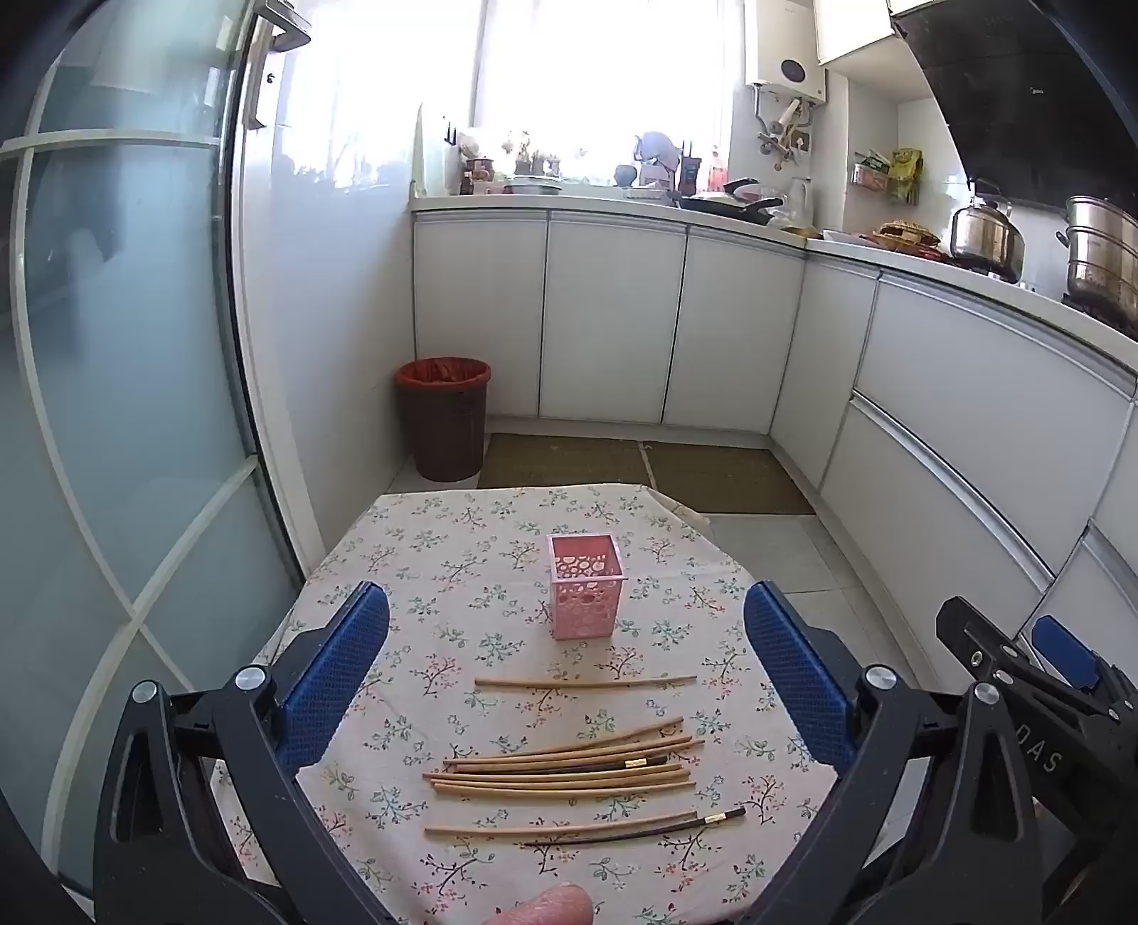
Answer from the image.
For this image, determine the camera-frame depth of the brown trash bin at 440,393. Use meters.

1.056

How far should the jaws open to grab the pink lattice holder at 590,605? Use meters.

0.073

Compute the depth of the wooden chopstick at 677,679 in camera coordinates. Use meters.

0.429

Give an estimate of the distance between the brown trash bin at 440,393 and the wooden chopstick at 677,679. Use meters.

0.870

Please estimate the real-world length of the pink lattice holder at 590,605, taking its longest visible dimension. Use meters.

0.119

